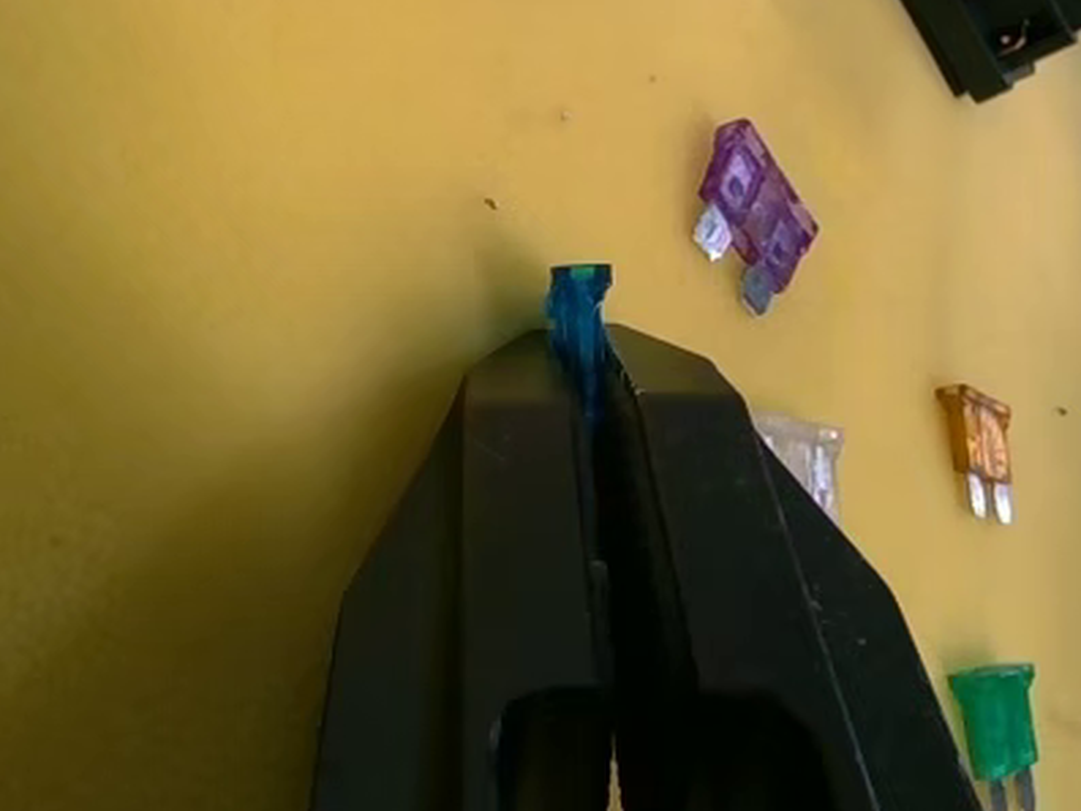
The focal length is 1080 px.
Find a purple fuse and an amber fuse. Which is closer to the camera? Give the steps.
Purple fuse: at (752, 205), depth ≈ 13.4 cm
Amber fuse: at (978, 444), depth ≈ 16.7 cm
Comparison: 13.4 < 16.7
Closer to the camera: purple fuse
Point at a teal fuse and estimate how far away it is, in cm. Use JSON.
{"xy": [575, 306], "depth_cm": 9.3}
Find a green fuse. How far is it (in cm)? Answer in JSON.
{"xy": [992, 725], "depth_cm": 14.1}
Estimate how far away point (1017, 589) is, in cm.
17.1
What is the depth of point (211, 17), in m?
0.085
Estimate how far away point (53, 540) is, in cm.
6.6
